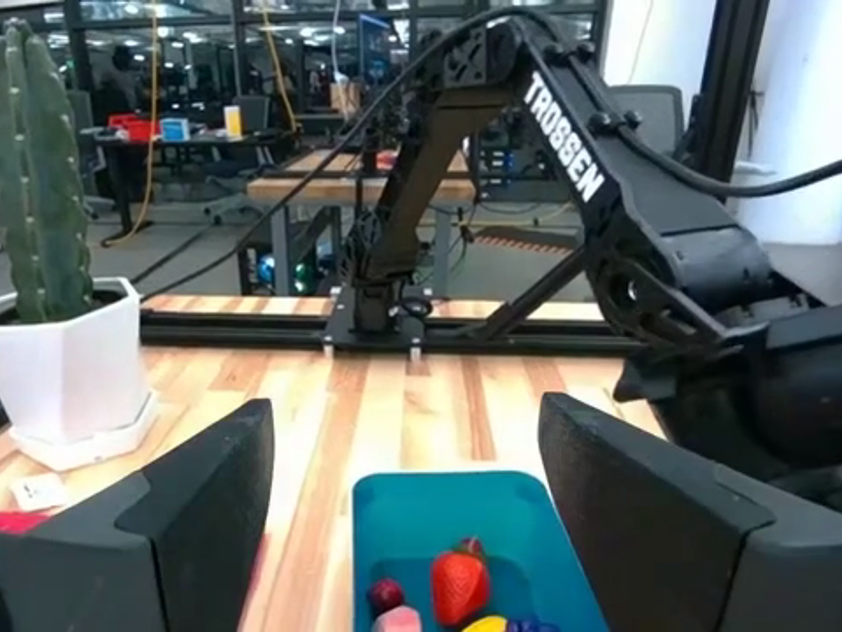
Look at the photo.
Work out how the tool tip must move in its own frame to touch the red strawberry at <460, 576>. Give it in cm. Just the number. Positive means left and down and forward. -> [-5.7, +21.5, +18.2]
